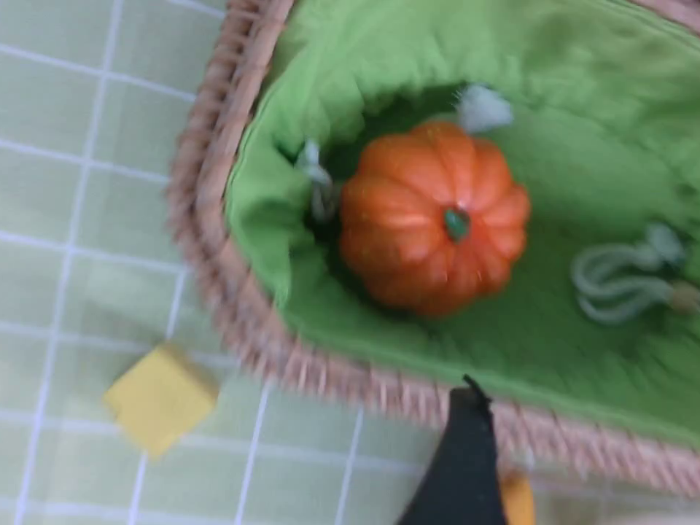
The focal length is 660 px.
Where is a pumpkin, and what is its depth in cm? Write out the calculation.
Location: (435, 206)
Edge pixels: (389, 306), (474, 137)
Span in pixels = √((474 − 389)² + (306 − 137)²) = 189 px
Actual span ≈ 8.0 cm
Depth = focal length × actual span / span in pixels = 660 × 8.0 / 189 = 27.9 cm
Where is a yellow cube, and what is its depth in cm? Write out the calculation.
Location: (160, 399)
Edge pixels: (135, 365), (189, 429)
Span in pixels = √((189 − 135)² + (429 − 365)²) = 84 px
Actual span ≈ 3.5 cm
Depth = focal length × actual span / span in pixels = 660 × 3.5 / 84 = 27.5 cm
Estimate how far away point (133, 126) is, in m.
0.295
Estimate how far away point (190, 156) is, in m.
0.186
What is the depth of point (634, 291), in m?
0.334
